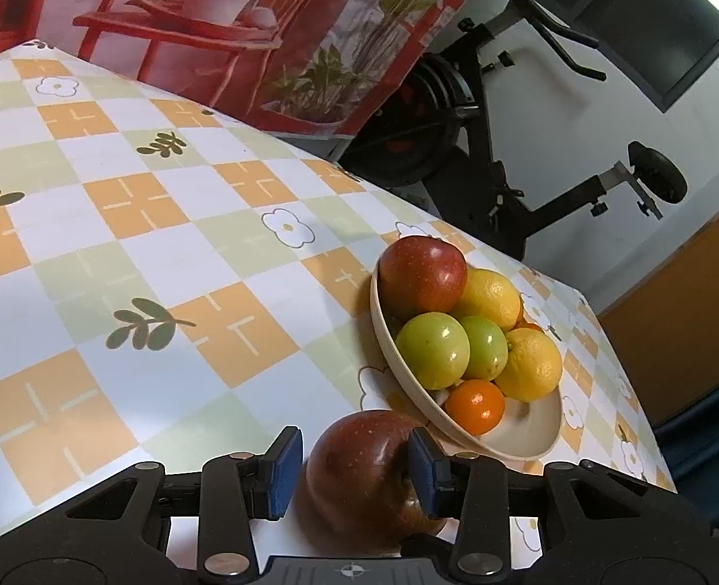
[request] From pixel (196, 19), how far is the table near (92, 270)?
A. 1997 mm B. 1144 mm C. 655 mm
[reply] C. 655 mm
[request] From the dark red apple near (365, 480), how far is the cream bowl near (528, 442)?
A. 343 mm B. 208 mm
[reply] B. 208 mm
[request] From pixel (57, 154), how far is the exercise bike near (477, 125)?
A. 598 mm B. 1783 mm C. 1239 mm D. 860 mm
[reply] C. 1239 mm
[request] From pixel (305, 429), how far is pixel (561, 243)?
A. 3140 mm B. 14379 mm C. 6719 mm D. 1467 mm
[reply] D. 1467 mm
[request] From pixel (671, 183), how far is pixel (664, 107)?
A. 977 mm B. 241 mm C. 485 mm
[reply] C. 485 mm
